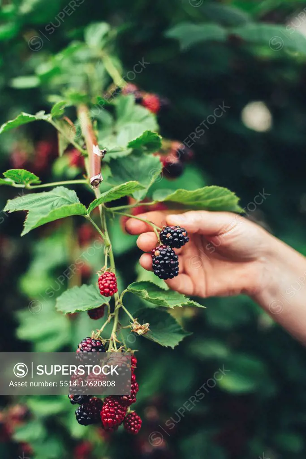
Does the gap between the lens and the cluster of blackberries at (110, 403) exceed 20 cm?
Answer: Yes
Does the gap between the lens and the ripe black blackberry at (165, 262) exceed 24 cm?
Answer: Yes
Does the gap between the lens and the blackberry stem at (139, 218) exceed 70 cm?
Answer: No
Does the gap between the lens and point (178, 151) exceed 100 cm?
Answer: No
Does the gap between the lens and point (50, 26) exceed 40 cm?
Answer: Yes
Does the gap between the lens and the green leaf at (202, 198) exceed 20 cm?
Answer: Yes
